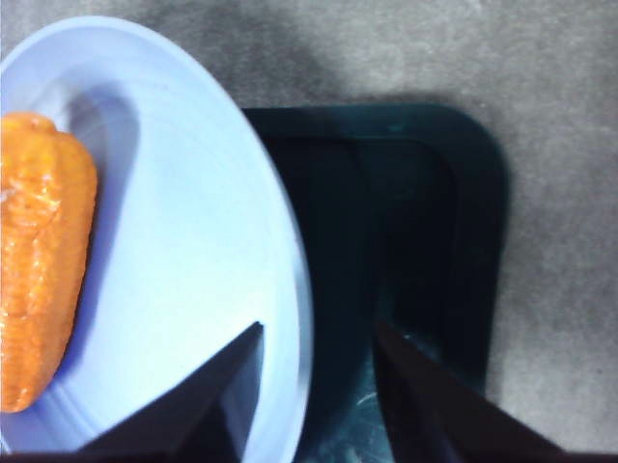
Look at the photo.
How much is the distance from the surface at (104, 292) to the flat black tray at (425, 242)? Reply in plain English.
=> I get 14.3 centimeters.
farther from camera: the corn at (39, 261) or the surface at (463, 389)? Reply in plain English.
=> The corn at (39, 261).
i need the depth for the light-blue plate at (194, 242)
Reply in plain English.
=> Looks like 16.3 centimeters.
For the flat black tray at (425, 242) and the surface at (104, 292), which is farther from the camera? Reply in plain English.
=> I think the surface at (104, 292).
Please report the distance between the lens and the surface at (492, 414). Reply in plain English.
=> It's 7.5 centimeters away.
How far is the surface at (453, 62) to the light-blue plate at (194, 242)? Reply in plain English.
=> Looks like 10.7 centimeters.
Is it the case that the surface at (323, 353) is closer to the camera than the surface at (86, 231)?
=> Yep.
